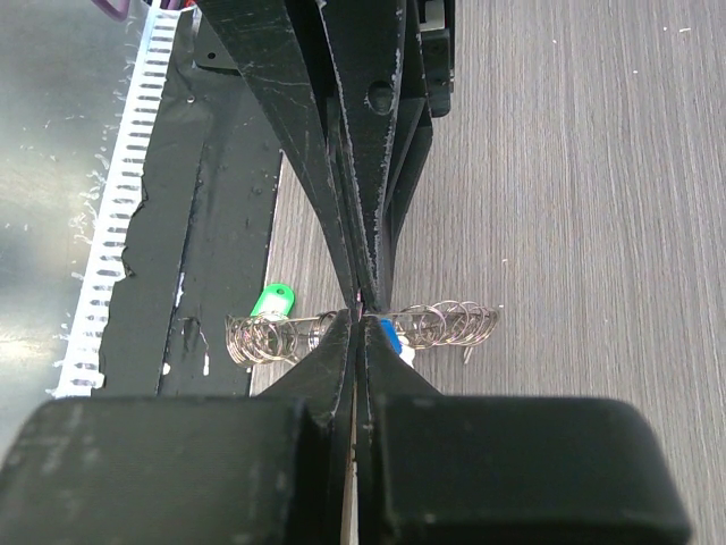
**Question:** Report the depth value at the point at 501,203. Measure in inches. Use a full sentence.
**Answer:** The point at 501,203 lies at roughly 13.4 in from the camera.

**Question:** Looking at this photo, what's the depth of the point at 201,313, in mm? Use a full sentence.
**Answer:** From where the picture was taken, the point at 201,313 is about 312 mm away.

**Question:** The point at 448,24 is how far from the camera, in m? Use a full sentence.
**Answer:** In camera coordinates, the point at 448,24 has a depth of 0.141 m.

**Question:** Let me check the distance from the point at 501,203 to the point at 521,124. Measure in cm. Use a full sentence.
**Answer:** A string stretched from the point at 501,203 to the point at 521,124 would measure 7.2 cm.

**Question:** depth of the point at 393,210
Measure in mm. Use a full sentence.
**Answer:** The range from the camera to the point at 393,210 is 177 mm.

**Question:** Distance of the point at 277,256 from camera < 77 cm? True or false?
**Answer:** True.

